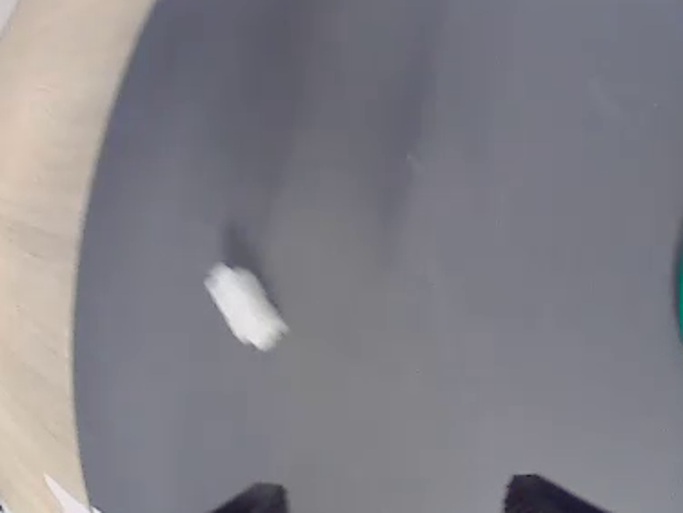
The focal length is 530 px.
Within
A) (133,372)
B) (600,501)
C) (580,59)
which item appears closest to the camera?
(600,501)

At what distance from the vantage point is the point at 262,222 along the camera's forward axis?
200 millimetres

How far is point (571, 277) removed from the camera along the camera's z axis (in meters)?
0.172

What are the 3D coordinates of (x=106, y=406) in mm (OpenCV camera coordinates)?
(-124, 77, 211)

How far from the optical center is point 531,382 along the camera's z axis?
0.559 ft

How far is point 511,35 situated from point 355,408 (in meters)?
0.161

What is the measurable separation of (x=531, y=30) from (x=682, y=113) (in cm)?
7.6

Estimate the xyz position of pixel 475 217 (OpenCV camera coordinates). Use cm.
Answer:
(4.8, -1.4, 18.2)

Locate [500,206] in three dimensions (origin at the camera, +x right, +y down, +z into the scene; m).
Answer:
(0.057, -0.018, 0.181)

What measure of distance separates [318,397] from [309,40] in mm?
147

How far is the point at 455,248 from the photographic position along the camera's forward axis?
18.3 centimetres

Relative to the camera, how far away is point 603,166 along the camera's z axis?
17.3 cm

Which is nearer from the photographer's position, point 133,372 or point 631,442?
point 631,442

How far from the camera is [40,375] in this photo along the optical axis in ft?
0.749

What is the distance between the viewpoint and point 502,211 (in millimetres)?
180

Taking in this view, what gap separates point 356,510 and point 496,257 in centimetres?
11.4

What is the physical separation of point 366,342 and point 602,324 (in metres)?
0.087

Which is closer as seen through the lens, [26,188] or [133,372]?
[133,372]

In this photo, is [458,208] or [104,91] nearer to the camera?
[458,208]

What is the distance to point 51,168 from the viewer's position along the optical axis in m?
0.242

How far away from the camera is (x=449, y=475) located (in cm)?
17.2

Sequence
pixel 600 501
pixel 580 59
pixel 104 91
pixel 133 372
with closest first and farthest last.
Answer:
pixel 600 501, pixel 580 59, pixel 133 372, pixel 104 91

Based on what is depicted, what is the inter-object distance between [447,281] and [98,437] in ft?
0.646
